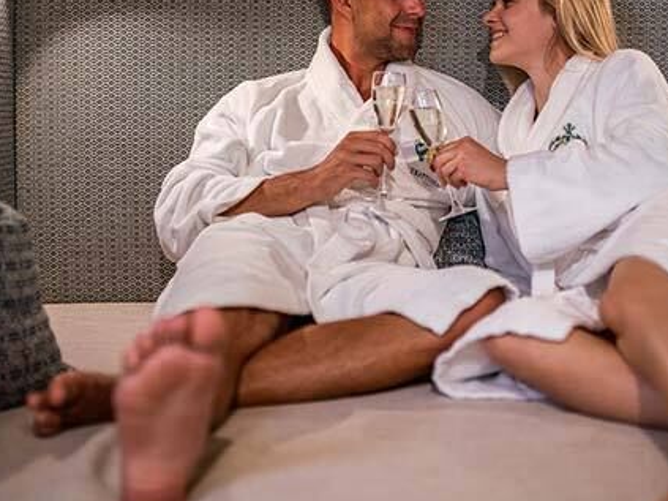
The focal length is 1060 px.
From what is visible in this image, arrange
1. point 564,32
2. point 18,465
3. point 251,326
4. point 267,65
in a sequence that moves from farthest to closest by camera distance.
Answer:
point 267,65 → point 564,32 → point 251,326 → point 18,465

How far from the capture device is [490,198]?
210 centimetres

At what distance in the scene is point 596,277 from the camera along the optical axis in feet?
5.70

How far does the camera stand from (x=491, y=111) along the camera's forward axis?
7.57 feet

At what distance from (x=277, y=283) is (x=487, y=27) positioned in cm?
89

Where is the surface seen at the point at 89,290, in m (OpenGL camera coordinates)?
(-0.56, -0.09, -2.53)

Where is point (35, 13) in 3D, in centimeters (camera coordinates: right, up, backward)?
(-69, 55, -253)

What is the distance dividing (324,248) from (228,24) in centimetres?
74

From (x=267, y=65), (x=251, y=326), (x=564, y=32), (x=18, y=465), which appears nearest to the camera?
(x=18, y=465)

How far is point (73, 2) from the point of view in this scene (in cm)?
252

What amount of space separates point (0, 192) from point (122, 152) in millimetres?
276

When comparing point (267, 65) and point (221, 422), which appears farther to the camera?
point (267, 65)

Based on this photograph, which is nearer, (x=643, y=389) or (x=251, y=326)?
(x=643, y=389)

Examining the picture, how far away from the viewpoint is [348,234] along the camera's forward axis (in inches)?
80.0

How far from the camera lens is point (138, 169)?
8.20 feet

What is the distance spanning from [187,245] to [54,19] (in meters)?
0.75

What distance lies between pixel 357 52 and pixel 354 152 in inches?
18.1

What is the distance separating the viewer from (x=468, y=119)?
7.40 ft

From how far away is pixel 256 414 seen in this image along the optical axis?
5.36ft

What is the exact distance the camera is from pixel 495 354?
1.62 meters

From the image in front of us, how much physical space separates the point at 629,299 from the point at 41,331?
0.89 meters

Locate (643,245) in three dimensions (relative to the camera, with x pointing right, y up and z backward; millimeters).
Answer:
(469, 6, -1580)

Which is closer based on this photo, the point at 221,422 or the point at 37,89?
the point at 221,422
